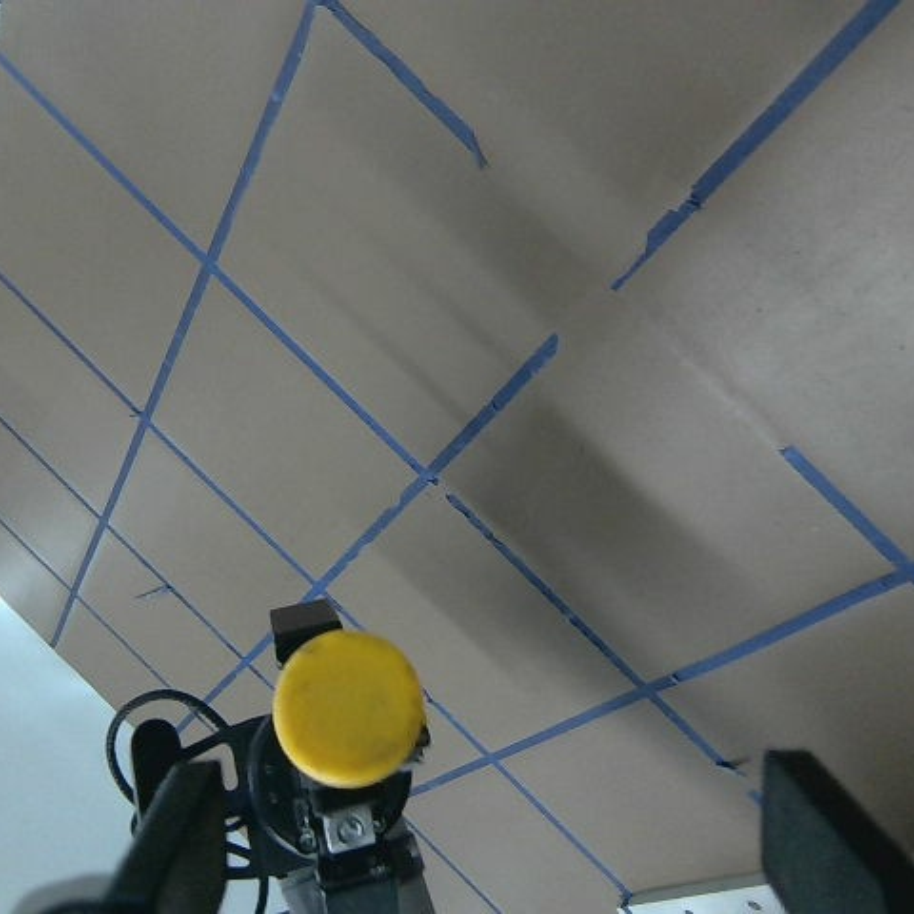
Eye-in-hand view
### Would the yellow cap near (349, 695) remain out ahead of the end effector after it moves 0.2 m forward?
no

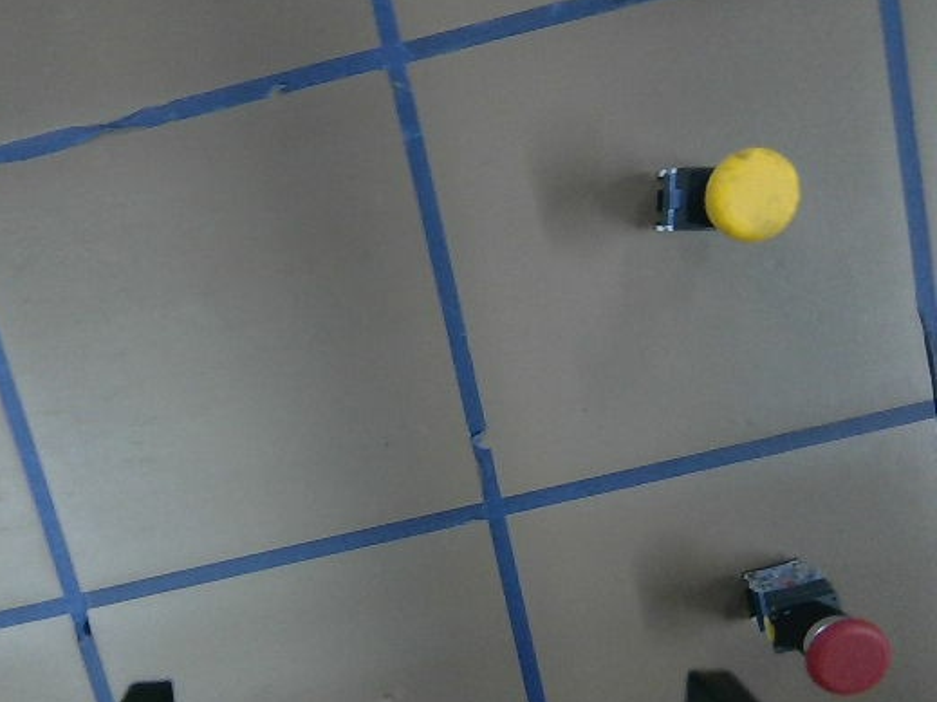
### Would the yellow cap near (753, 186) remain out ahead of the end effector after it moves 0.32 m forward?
no

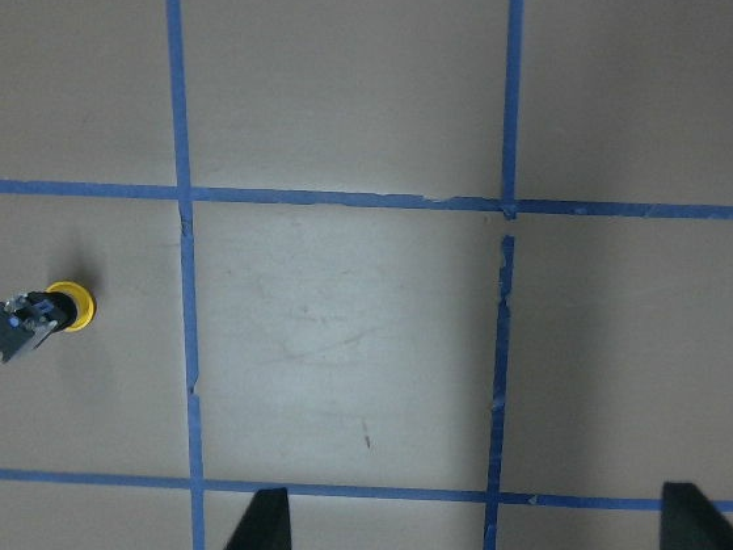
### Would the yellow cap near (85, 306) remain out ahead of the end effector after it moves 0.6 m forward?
no

